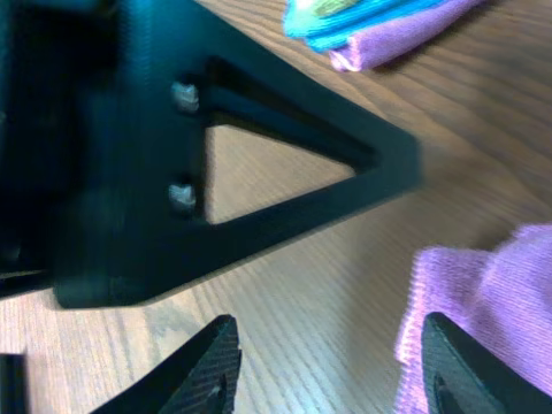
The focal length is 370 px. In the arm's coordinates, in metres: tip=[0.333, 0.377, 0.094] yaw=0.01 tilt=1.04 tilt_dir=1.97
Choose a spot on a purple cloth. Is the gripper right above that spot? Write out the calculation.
Purple cloth: at (381, 41)
Where the gripper would land: (445, 371)
Error right in the image: about -0.003 m
Error up in the image: about 0.189 m
Image right, in the arm's axes = (cos(yaw), sin(yaw)) = (cos(0.01), sin(0.01)) = (1.000, 0.010)
Image up, in the arm's axes = (-sin(yaw), cos(yaw)) = (-0.010, 1.000)
Move = error right * image right + error up * image up = -0.003 * (1.000, 0.010) + 0.189 * (-0.010, 1.000) = (-0.005, 0.189) m
Target = tip + move = (0.333, 0.377) + (-0.005, 0.189) = (0.328, 0.566) m
Length of the move = sqrt((-0.005)^2 + 0.189^2) = 0.189 m
Lined up (within 0.02 m)? 0.189 >= 0.02, so no
